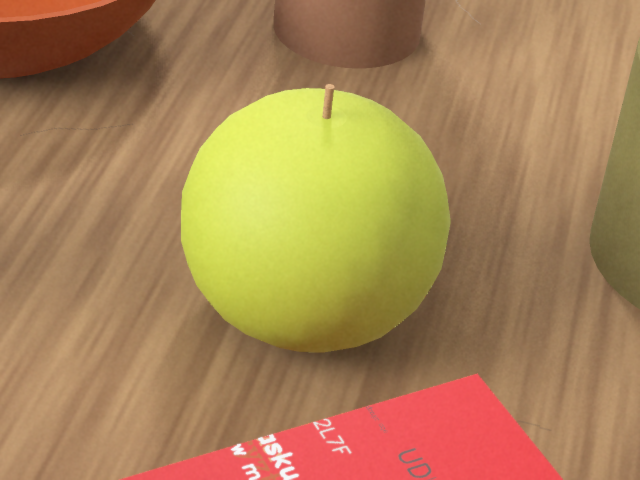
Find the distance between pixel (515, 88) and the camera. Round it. Roughly 60 centimeters.
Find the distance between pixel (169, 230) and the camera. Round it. Roughly 51 centimeters.
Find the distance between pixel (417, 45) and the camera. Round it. Roughly 62 centimeters.
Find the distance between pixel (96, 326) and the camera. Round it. Roughly 47 centimeters.
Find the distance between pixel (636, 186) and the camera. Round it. Roughly 48 centimeters.
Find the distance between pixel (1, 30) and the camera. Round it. Roughly 52 centimeters.
